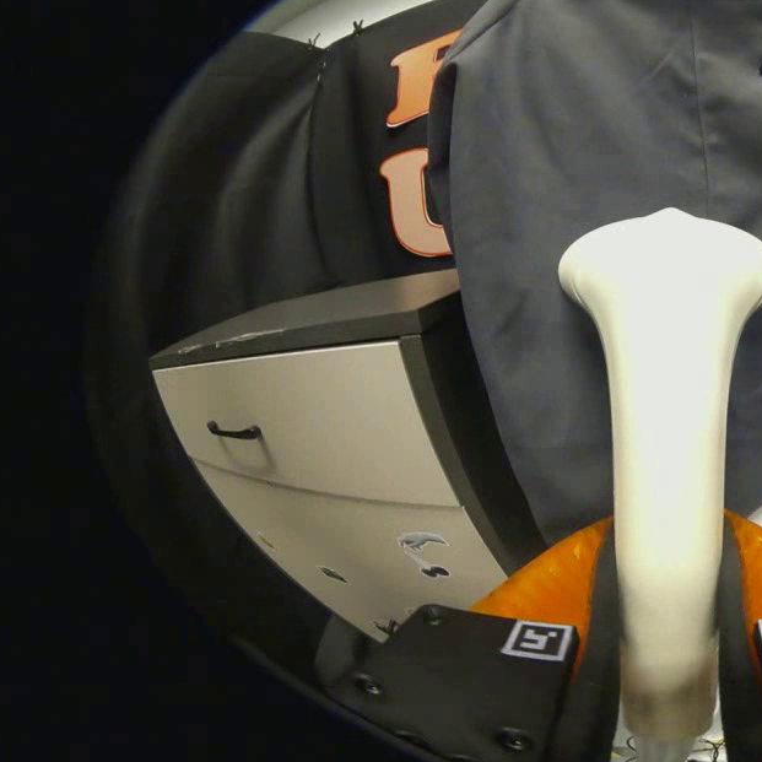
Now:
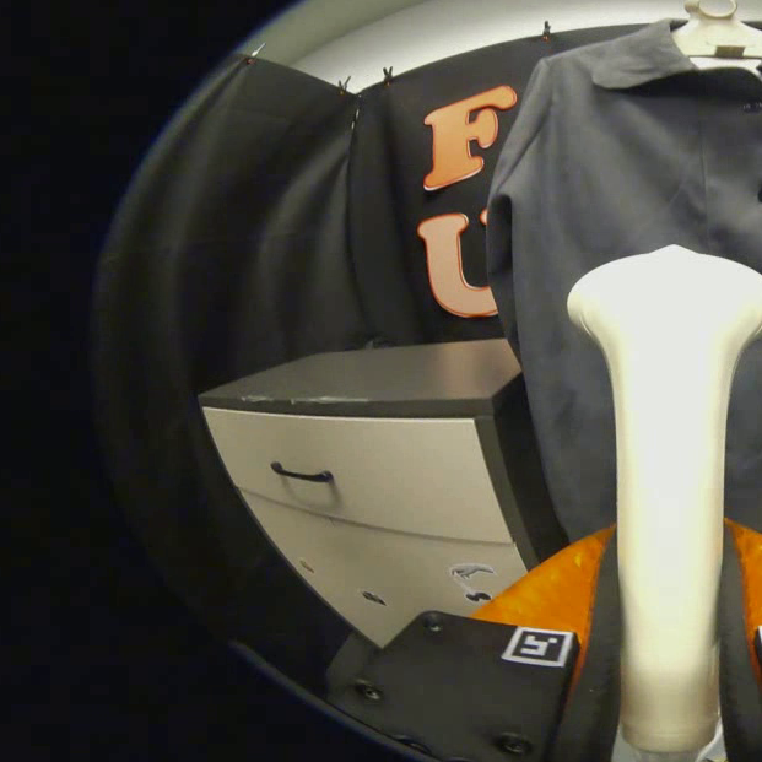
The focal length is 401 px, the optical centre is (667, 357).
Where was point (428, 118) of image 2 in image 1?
[395, 60]
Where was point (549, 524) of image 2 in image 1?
[502, 481]
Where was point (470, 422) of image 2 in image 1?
[394, 346]
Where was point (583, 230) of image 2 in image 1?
[543, 102]
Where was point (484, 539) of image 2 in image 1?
[428, 502]
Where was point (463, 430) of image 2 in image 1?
[388, 358]
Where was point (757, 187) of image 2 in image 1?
[759, 61]
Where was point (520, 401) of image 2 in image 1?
[458, 320]
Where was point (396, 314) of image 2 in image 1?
[359, 263]
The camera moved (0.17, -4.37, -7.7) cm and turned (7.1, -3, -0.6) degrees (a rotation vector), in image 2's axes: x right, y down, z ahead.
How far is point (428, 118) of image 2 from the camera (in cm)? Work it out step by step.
Same point in image 1: (395, 60)
Lens distortion: too large to triangulate
Depth: about 81.5 cm
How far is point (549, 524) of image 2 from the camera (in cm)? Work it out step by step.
Same point in image 1: (502, 481)
Lens distortion: too large to triangulate
Depth: about 37.7 cm
